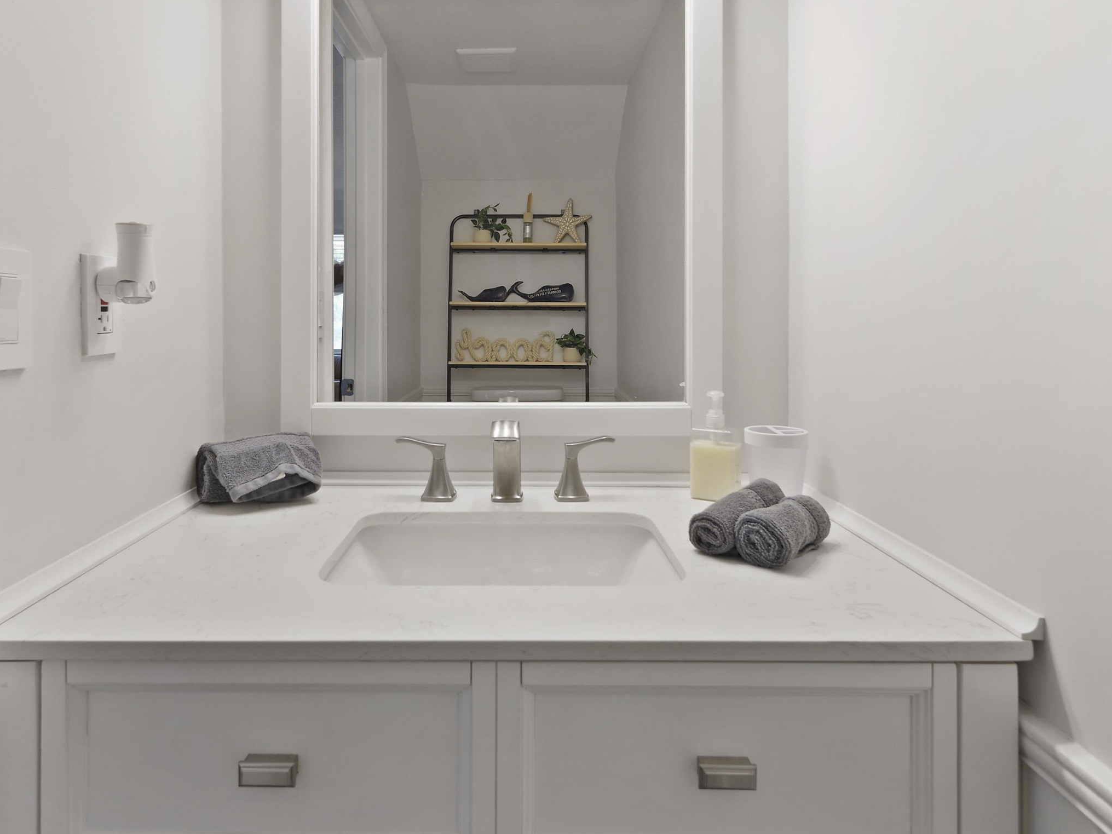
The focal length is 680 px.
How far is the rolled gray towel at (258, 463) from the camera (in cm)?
109.6
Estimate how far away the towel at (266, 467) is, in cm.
109.6
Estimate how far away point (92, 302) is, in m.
0.81
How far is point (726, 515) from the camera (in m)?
0.84
